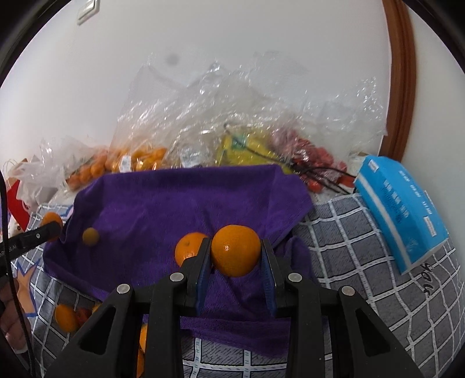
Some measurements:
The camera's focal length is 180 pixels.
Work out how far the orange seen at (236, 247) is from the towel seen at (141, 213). Approx. 0.20 m.
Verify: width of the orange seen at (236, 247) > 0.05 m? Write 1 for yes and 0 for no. 0
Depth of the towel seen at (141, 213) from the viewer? Approx. 0.24 m.
